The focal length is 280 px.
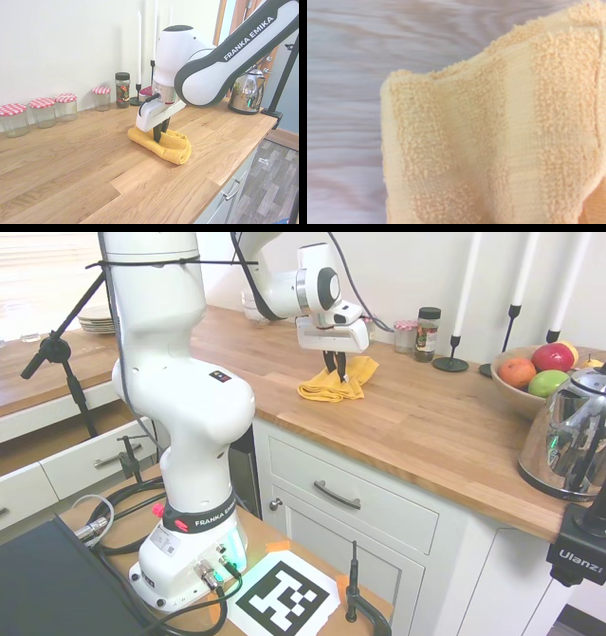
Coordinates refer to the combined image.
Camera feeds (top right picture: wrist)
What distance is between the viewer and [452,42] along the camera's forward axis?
0.15 meters

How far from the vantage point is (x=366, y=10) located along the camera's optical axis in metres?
0.15

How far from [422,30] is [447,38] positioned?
14 millimetres

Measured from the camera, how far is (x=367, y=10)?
0.15m

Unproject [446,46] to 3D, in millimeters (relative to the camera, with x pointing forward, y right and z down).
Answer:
(154, -8, -37)

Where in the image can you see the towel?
[503, 140]

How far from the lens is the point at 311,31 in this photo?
0.14 meters

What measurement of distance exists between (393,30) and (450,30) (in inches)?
1.21

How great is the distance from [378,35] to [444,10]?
0.04m

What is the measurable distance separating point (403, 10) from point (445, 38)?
27 mm

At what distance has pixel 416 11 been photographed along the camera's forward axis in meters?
0.15

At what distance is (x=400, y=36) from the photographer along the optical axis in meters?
0.15

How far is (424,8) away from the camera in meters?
0.16

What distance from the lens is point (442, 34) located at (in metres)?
0.15

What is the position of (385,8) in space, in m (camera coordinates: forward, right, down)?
(0.151, -0.040, -0.056)
